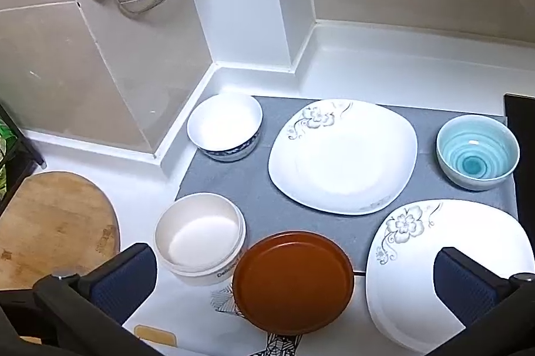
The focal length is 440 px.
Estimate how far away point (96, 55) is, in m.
0.500
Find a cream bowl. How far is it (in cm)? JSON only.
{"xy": [201, 239], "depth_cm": 58.3}
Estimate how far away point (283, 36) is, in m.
0.699
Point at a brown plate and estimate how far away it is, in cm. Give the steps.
Position in the image: (293, 282)
Opposite edges: (233, 283), (353, 283)
Apparent span = 353 − 233 = 120 px
Real span ≈ 15.0 cm
Depth = focal length × real span / apparent span = 440 × 15.0 / 120 = 55.0 cm
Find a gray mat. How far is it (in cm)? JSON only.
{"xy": [265, 206], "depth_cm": 62.2}
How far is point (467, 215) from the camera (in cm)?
54.8
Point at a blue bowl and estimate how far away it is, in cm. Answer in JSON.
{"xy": [477, 151], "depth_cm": 61.8}
